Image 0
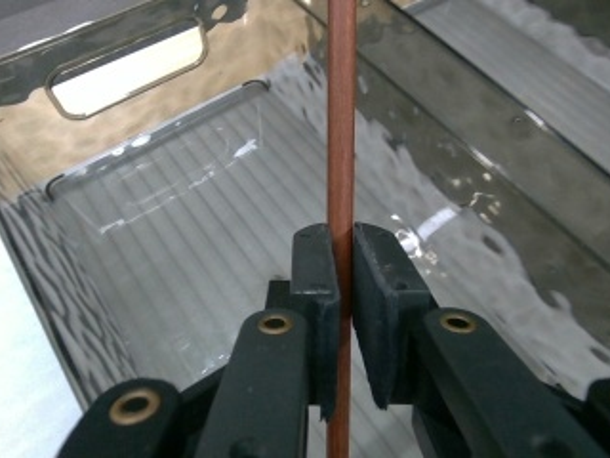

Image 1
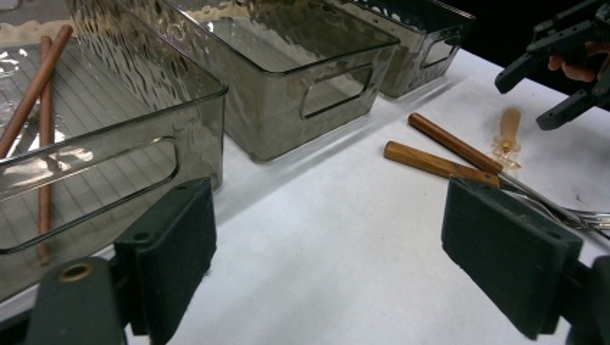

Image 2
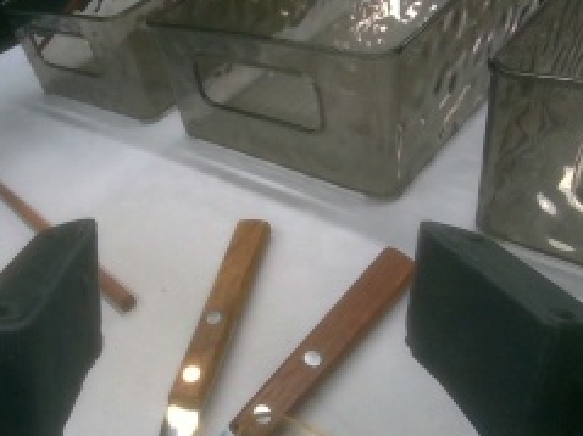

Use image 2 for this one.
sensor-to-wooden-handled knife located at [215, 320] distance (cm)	21
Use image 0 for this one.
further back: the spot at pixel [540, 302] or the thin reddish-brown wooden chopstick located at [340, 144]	spot at pixel [540, 302]
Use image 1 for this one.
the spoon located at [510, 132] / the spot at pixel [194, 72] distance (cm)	32
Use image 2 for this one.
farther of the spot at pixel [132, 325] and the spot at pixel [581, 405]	spot at pixel [132, 325]
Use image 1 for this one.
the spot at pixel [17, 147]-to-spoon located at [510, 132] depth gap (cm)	13
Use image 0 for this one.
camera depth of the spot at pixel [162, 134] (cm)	25
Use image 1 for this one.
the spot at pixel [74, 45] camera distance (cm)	30
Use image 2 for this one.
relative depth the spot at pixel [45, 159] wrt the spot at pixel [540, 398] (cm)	27
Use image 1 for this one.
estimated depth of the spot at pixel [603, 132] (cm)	40
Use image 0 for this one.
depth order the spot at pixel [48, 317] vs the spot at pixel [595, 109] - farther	spot at pixel [595, 109]
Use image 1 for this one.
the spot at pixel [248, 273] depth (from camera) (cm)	18
